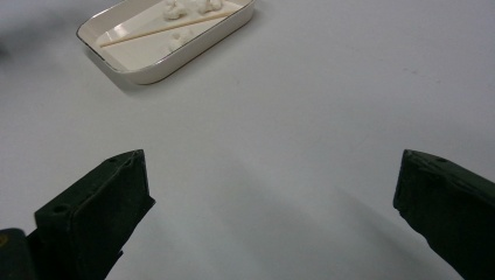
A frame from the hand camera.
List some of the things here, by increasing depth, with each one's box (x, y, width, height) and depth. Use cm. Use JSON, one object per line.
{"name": "white cotton ball", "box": [169, 28, 25, 23], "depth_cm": 21.9}
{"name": "white metal tray", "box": [77, 0, 179, 84], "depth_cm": 25.3}

